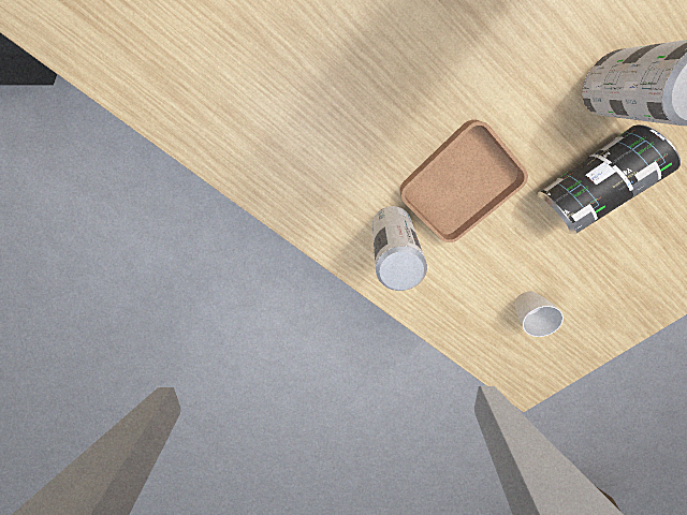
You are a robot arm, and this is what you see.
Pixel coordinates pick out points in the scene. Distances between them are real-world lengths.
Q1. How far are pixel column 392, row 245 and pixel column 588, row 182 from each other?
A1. 0.23 metres

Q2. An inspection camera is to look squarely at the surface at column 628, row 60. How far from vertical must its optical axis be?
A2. 90°

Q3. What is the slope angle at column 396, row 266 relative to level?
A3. 0°

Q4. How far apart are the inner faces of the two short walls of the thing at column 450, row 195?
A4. 0.12 metres

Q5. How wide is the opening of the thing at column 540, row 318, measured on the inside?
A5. 0.05 metres

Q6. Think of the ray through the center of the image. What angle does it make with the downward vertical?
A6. 27°

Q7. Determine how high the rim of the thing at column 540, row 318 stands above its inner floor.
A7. 0.04 metres

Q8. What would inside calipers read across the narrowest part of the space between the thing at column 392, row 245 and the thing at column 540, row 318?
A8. 0.19 metres

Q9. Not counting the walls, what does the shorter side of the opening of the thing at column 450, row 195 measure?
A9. 0.10 metres

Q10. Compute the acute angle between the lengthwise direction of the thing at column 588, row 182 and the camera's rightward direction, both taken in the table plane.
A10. 43°

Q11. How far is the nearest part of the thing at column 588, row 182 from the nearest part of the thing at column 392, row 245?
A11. 0.15 metres

